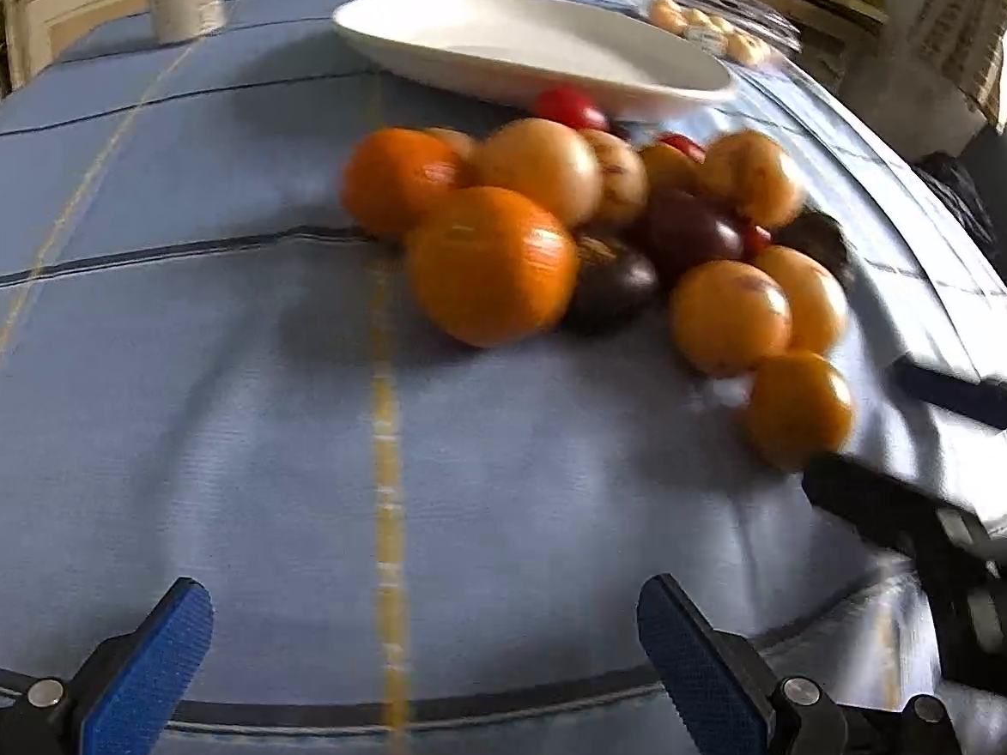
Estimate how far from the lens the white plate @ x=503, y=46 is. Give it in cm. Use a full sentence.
The white plate @ x=503, y=46 appears at a camera distance of 29.9 cm.
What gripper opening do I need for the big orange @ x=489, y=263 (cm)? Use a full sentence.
A gripper closing on the big orange @ x=489, y=263 needs an opening of about 4.7 cm.
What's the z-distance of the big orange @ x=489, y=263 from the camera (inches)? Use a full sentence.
The big orange @ x=489, y=263 lies at roughly 5.3 in from the camera.
